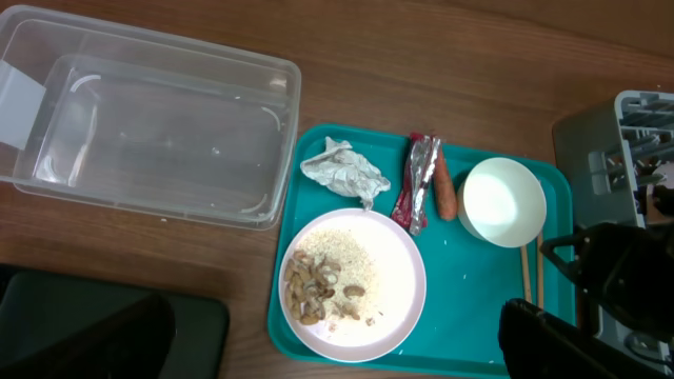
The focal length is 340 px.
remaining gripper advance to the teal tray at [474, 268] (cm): 30.6
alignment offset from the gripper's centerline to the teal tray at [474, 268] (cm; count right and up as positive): (18.9, -23.3)
